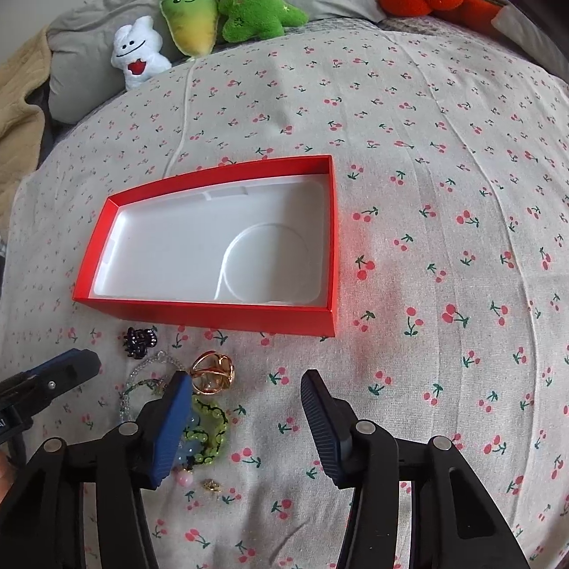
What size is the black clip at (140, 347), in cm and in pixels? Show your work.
Real size ≈ 2.3 cm
Opposite edges: (140, 328), (140, 359)
Size in pixels = 359 − 328 = 31 px
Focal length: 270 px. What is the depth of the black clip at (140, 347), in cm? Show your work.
Depth = focal length × real size / size in pixels = 270 × 2.3 / 31 = 20.0 cm
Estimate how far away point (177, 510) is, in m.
0.143
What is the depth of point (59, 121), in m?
0.505
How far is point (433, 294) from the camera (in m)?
0.134
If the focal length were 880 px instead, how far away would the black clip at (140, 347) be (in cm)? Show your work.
Depth = focal length × real size / size in pixels = 880 × 2.3 / 31 = 65.3 cm
